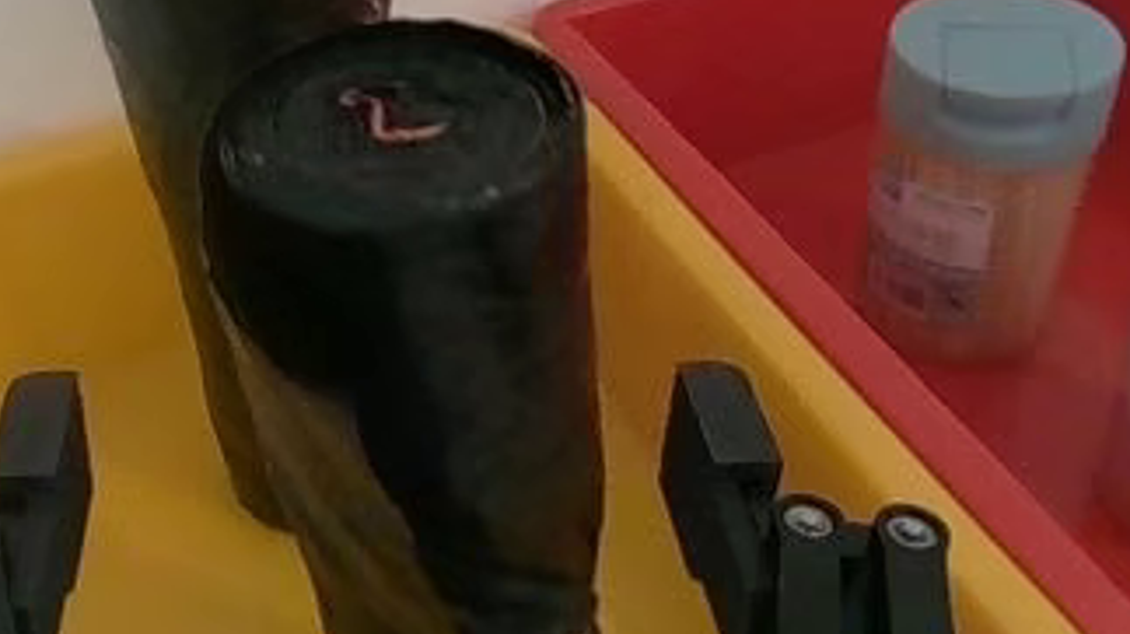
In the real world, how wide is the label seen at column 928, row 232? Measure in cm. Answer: 2.9
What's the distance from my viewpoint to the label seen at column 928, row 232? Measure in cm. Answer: 34.5
